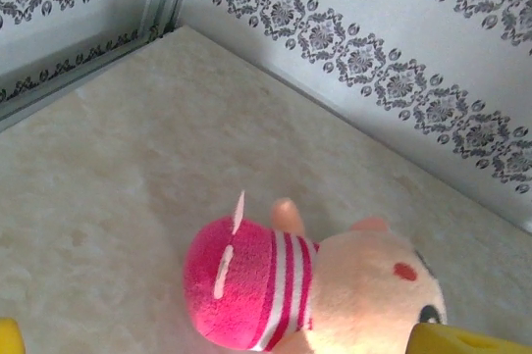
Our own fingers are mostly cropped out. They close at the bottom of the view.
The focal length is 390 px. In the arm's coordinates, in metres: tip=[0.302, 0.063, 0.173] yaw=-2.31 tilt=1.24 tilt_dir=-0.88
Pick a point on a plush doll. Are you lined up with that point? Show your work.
Plush doll: pixel (326, 305)
Going straight down, the gripper lands: below the image
Offset right in the image ≈ 0.107 m
Offset up in the image ≈ 0.074 m
Image right, in the arm's axes = (cos(yaw), sin(yaw)) = (cos(-2.31), sin(-2.31)) = (-0.674, -0.739)
Image up, in the arm's axes = (-sin(yaw), cos(yaw)) = (0.739, -0.674)
Move = offset right * image right + offset up * image up = 0.107 * (-0.674, -0.739) + 0.074 * (0.739, -0.674) = (-0.017, -0.129) m
New position = tip + move = (0.302, 0.063) + (-0.017, -0.129) = (0.285, -0.066) m
Length of the move = sqrt((-0.017)^2 + (-0.129)^2) = 0.130 m
Lined up (within 0.02 m)? 0.130 >= 0.02, so no
